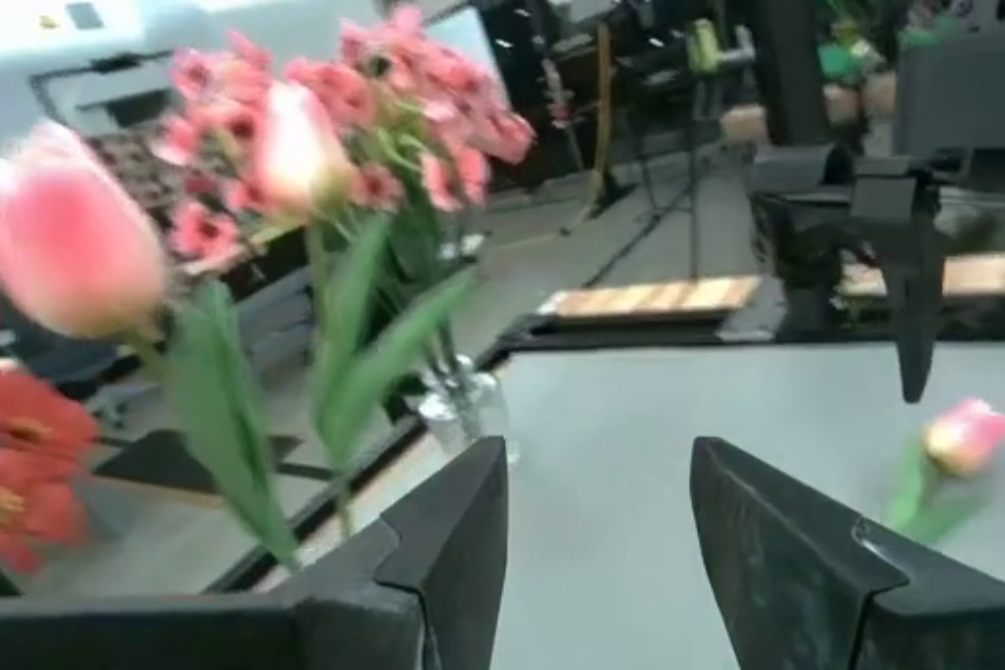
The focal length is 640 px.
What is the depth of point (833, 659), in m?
0.064
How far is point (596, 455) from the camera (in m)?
0.535
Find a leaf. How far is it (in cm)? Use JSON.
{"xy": [353, 398], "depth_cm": 25.8}
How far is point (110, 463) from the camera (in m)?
3.496
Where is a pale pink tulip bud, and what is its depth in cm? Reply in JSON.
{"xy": [968, 431], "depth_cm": 37.4}
